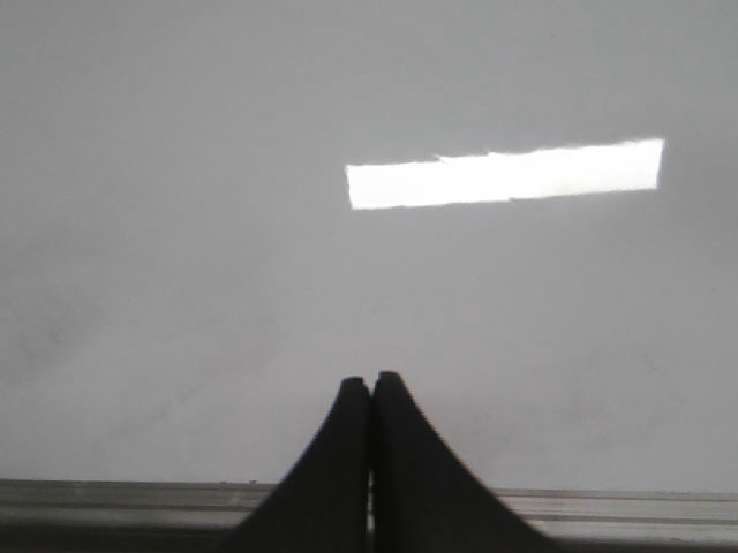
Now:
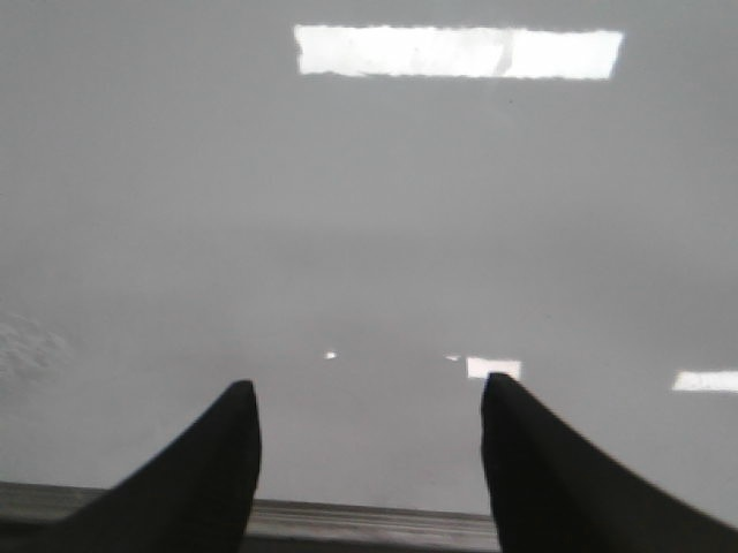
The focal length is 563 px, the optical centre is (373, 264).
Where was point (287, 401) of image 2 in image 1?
[328, 361]
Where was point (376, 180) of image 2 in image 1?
[417, 121]
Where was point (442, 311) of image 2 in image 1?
[504, 247]
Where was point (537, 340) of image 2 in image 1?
[625, 269]
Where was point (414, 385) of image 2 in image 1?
[479, 332]
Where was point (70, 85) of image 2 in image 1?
[115, 71]
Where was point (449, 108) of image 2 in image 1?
[489, 47]
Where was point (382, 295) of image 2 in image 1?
[432, 235]
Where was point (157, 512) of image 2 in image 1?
on the gripper
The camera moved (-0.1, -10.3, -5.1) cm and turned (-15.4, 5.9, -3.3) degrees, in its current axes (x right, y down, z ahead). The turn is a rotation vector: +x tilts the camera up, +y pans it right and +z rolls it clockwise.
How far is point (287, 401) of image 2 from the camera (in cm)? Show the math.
Same point in image 1: (328, 361)
Lens distortion: small
Corrected for the turn = (328, 361) rotated by (15.4, -5.9, 3.3) degrees = (268, 204)
Parallax in y = 204 - 401 = -197 px
Pixels from centre = 204 - 264 = -60 px
Depth = (focal length · move down - pixels from centre · move ahead) / parallax = (563 · (-10.3) - (-60) · (-5.1)) / (-197) = (-5798.9 - 306) / (-197) = -6104.9 / (-197) = 31.0 cm
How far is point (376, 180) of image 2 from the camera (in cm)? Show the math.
Same point in image 1: (417, 121)
Lens distortion: small
Corrected for the turn = (417, 121) rotated by (15.4, -5.9, 3.3) degrees = (374, -54)
Parallax in y = -54 - 180 = -234 px
Pixels from centre = -54 - 264 = -318 px
Depth = (focal length · move down - pixels from centre · move ahead) / parallax = (563 · (-10.3) - (-318) · (-5.1)) / (-234) = (-5798.9 - 1621.8) / (-234) = -7420.7 / (-234) = 31.7 cm
